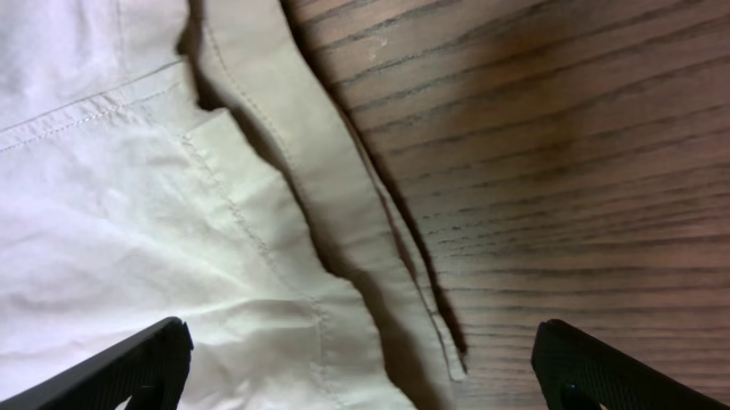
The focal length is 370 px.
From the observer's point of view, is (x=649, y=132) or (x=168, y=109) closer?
(x=649, y=132)

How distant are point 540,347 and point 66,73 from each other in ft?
0.635

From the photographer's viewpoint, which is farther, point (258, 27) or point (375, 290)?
point (375, 290)

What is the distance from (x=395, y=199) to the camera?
0.138 meters

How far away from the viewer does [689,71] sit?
100 millimetres

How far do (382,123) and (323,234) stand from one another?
5.2 centimetres

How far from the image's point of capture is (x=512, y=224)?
0.131m

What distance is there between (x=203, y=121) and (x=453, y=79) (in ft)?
0.299

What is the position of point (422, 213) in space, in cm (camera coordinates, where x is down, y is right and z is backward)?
(0.4, 2.3, -13.8)

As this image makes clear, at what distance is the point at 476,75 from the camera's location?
11.4 cm

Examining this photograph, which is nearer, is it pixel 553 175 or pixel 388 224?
pixel 553 175

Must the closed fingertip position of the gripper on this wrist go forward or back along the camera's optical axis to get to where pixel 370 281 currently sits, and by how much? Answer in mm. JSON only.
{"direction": "forward", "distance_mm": 61}

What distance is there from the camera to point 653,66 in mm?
102

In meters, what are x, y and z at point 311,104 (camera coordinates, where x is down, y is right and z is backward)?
(-0.035, -0.017, -0.130)

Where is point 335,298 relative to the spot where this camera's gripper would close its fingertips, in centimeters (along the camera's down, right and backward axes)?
(0.6, -1.1, -6.4)

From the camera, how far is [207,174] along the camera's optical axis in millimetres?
146

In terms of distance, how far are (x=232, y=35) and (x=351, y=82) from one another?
45 mm

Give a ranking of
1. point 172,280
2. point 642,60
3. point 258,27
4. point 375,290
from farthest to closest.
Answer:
point 172,280
point 375,290
point 258,27
point 642,60

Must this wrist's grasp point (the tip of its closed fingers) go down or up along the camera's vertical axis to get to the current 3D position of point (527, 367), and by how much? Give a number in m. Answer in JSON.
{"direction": "down", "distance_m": 0.035}

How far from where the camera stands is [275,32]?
123 mm

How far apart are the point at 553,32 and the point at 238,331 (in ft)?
0.578

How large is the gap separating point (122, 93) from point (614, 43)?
168mm

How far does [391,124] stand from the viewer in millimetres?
127

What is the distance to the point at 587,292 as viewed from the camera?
0.135 meters

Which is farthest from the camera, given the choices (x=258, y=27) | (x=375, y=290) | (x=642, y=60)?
(x=375, y=290)

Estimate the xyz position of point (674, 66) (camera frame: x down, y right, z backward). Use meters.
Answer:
(-0.038, 0.086, -0.101)

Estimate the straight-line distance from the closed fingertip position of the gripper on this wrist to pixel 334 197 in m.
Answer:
0.062
